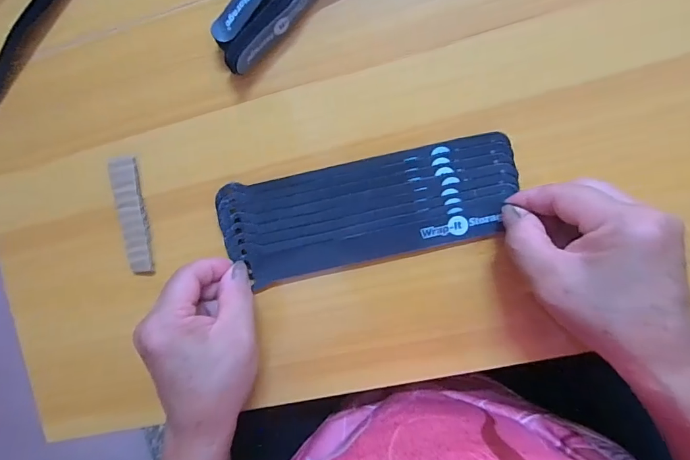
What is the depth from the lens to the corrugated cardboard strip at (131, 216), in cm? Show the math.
Opposite edges: (120, 157), (144, 275)
Real span parallel to the image plane: about 8.8 cm
Apparent span = sqrt((144 - 120)^2 + (275 - 157)^2) = 120 px
Focal length: about 420 px
Depth = focal length * real span / apparent span = 420 * 8.8 / 120 = 30.8 cm
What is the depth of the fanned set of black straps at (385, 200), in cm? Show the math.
Opposite edges: (223, 240), (519, 183)
Real span parallel to the image plane: about 20.8 cm
Apparent span = sqrt((519 - 223)^2 + (240 - 183)^2) = 301 px
Depth = focal length * real span / apparent span = 420 * 20.8 / 301 = 29.0 cm
